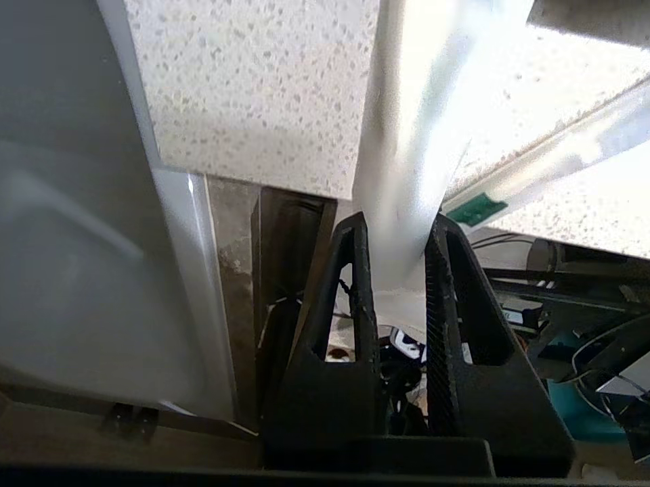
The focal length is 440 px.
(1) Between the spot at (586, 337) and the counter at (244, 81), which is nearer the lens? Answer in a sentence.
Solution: The counter at (244, 81) is closer to the camera.
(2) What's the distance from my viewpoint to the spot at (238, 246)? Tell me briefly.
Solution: Roughly 67.5 cm.
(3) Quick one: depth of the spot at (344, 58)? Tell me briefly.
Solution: Estimated at 21.1 cm.
